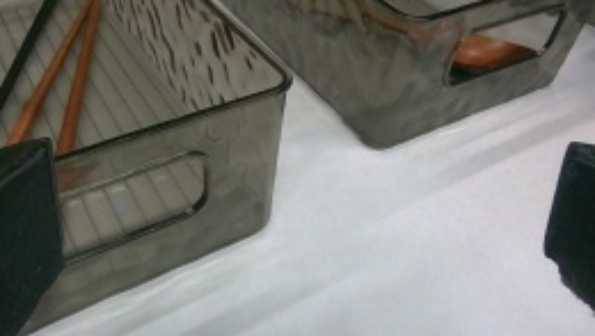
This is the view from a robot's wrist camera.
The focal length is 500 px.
The range from the camera to the spot at 17,195 is 6.8 cm.
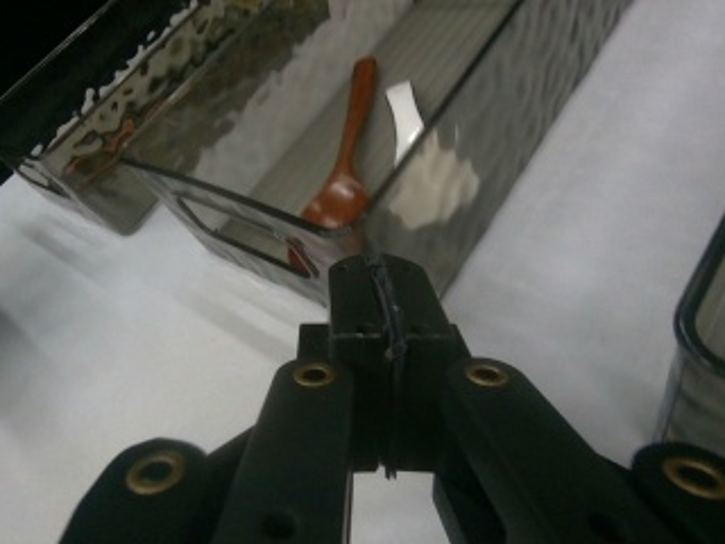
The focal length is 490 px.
The range from the camera to the spot at 273,137 is 30.1 cm.
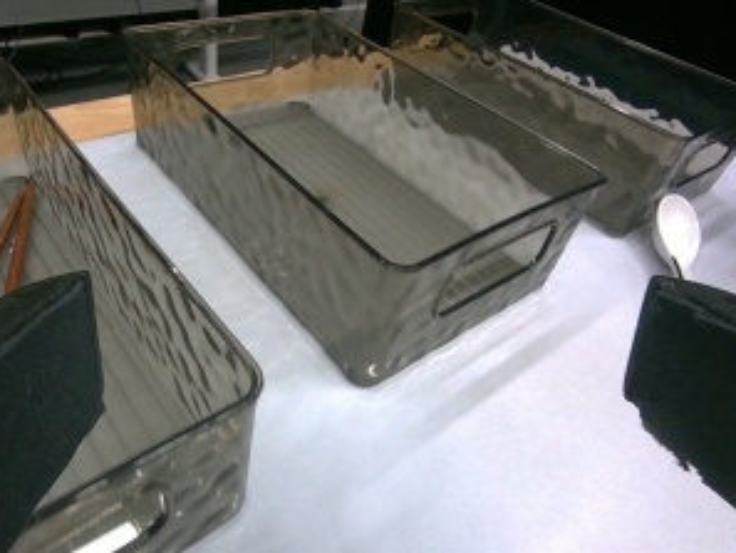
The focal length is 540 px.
The range from the camera to the spot at 154,117 is 32.7 cm.
